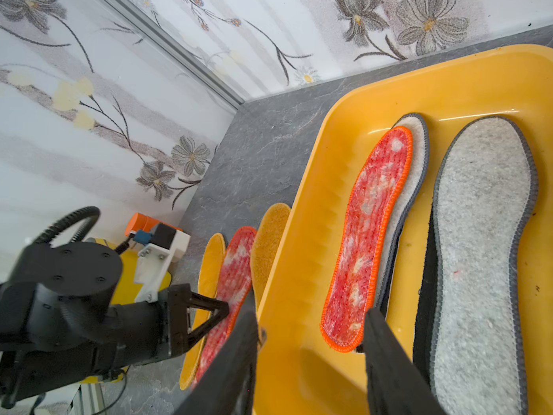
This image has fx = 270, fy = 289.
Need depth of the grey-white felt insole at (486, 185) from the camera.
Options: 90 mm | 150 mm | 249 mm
249 mm
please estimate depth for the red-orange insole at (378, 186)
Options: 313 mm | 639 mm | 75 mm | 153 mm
313 mm
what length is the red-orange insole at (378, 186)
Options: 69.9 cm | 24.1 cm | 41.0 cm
24.1 cm
